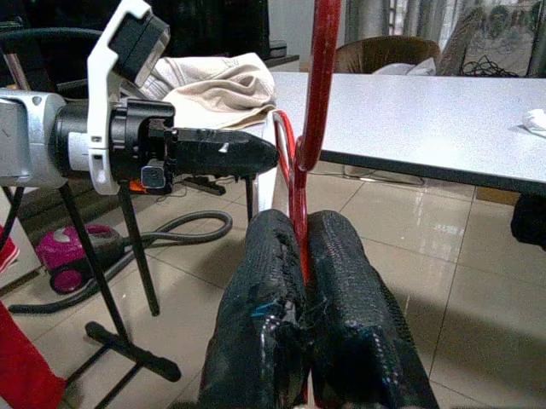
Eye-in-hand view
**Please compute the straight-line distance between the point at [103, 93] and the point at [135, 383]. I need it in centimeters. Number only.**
96.3

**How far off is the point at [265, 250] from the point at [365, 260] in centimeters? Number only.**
2.2

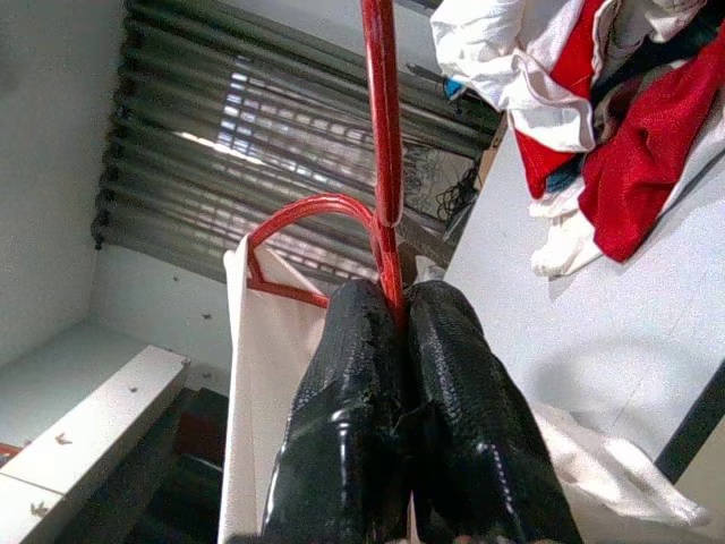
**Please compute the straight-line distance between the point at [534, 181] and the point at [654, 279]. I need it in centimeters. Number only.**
21.7

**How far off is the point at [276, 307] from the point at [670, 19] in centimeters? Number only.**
29.5

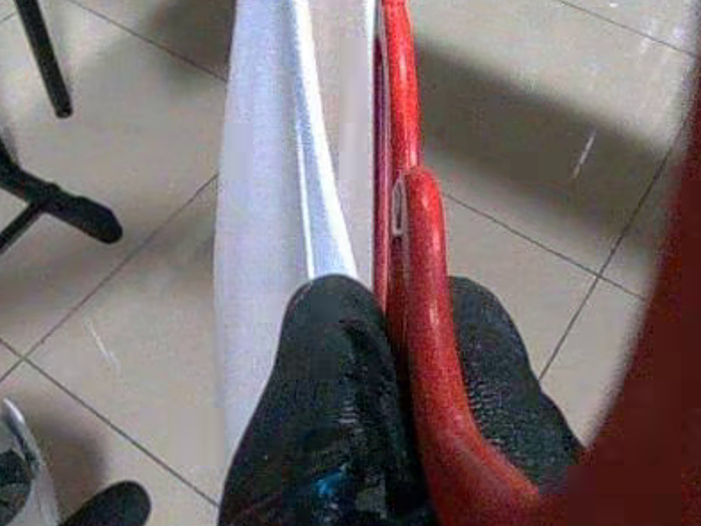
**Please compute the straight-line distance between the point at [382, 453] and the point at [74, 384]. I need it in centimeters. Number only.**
89.8

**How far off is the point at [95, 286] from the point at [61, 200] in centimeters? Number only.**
14.8

